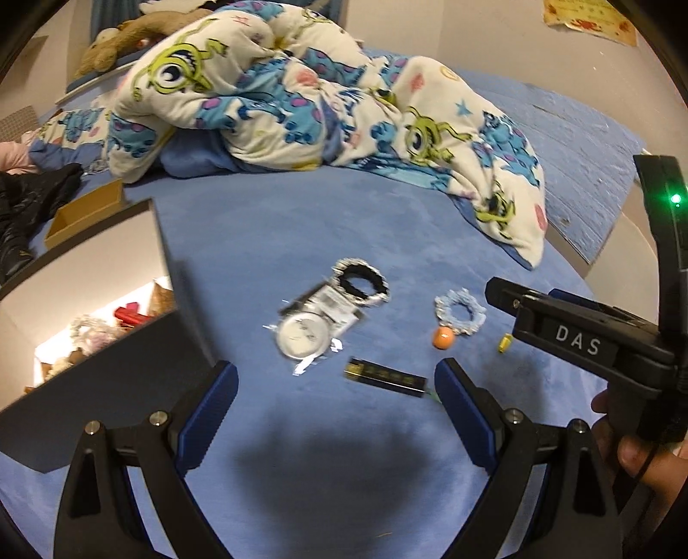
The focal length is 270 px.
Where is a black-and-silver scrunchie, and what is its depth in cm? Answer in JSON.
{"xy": [347, 268], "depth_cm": 32.4}
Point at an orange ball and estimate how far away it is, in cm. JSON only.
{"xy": [443, 340], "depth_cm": 26.1}
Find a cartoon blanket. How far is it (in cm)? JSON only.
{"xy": [292, 96], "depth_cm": 52.2}
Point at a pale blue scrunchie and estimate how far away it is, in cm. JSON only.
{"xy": [455, 297], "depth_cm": 30.6}
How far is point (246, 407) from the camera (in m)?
0.215
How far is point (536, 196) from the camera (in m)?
0.425
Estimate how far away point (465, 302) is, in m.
0.303
